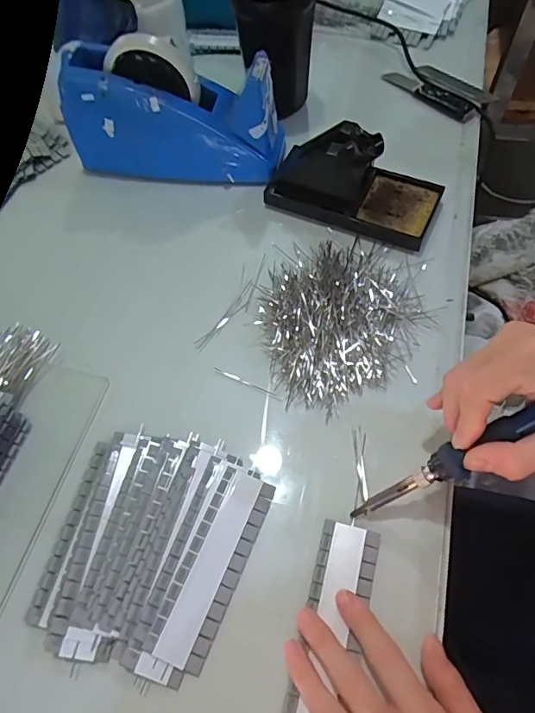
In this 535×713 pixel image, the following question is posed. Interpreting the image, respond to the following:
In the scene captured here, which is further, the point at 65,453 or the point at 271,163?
the point at 271,163

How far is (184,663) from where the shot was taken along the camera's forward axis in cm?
30.4

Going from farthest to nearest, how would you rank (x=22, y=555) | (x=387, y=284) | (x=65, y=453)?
(x=387, y=284) > (x=65, y=453) > (x=22, y=555)

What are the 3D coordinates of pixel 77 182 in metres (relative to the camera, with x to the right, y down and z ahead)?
(-0.205, -0.188, 0.526)

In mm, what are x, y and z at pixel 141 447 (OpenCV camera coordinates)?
(-95, 69, 370)

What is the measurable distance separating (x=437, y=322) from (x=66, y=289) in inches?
13.28

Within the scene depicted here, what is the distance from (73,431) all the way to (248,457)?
5.70 inches

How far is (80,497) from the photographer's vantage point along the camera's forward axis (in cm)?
36.0

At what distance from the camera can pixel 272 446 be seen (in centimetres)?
37.1

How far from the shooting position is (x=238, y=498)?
0.349 metres

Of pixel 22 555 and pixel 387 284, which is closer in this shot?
pixel 22 555

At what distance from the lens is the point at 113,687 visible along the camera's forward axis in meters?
0.302

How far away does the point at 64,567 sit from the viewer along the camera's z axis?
0.333m

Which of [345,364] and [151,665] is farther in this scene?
[345,364]

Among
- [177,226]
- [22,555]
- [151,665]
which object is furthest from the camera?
[177,226]

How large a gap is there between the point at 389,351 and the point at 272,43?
33.7 cm

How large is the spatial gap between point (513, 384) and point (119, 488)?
0.881ft

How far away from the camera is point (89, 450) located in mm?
381

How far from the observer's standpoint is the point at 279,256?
1.501ft

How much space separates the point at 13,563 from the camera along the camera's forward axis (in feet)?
1.142

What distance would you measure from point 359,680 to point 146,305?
33.1 cm

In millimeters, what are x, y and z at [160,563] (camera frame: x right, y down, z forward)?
(-72, 139, 327)

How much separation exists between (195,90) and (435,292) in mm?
293
